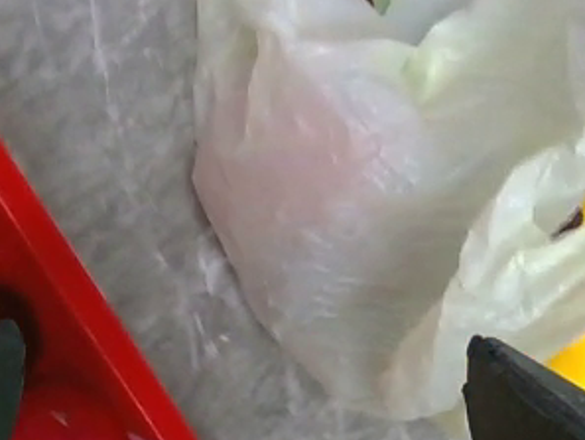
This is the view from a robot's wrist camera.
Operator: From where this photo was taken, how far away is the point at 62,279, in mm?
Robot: 291 mm
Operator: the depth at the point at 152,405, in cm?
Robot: 30.3 cm
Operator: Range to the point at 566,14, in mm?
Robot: 259 mm
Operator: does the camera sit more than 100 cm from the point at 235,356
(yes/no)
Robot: No
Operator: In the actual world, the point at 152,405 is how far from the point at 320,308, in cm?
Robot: 8.4 cm
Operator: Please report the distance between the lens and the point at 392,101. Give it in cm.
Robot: 30.1 cm
